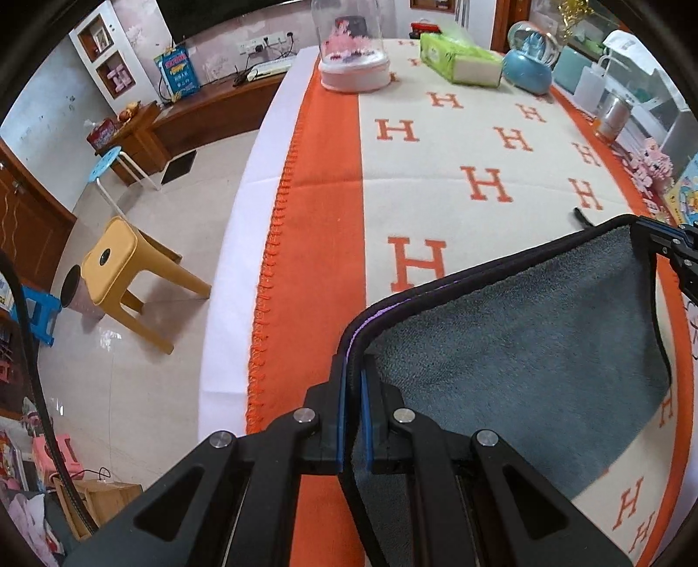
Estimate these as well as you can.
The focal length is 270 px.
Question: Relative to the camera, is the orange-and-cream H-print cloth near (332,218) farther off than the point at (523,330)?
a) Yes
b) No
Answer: a

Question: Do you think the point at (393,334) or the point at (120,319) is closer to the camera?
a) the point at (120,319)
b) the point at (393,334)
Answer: b

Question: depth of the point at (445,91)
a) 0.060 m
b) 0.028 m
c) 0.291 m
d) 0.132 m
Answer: c

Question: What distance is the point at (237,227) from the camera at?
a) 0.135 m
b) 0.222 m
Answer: b

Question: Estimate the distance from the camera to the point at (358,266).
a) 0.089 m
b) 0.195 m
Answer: b

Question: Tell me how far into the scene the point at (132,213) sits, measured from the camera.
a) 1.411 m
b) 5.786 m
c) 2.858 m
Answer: a

